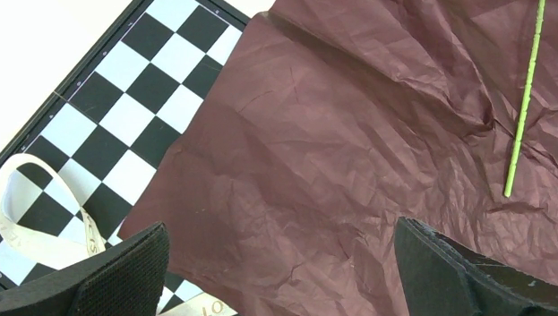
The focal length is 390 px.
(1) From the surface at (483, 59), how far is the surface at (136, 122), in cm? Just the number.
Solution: 32.1
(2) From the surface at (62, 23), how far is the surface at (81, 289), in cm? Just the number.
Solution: 37.6
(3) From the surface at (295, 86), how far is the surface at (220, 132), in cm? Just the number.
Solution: 7.5
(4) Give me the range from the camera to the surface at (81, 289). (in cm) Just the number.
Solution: 8.2
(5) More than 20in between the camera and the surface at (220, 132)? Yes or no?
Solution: no
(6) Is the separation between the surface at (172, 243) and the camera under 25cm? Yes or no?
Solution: no
